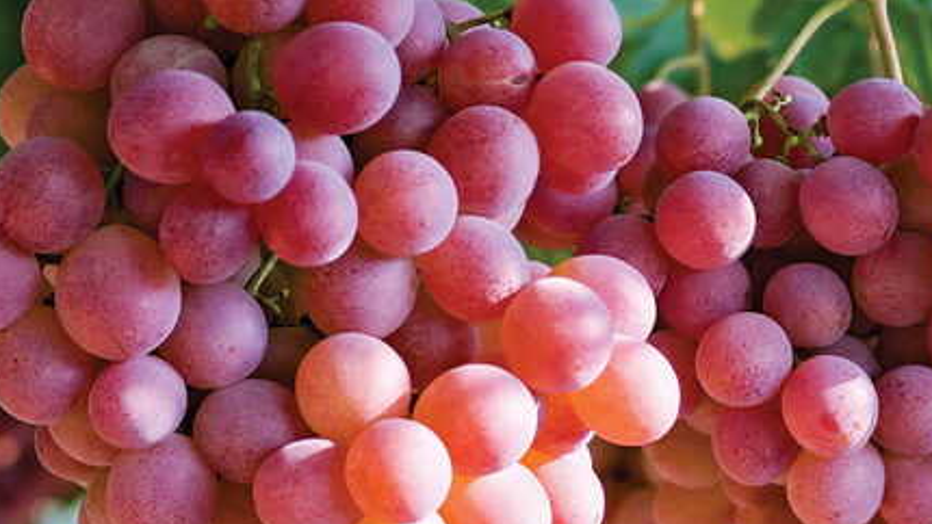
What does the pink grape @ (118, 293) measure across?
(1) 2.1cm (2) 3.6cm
(1) 2.1cm
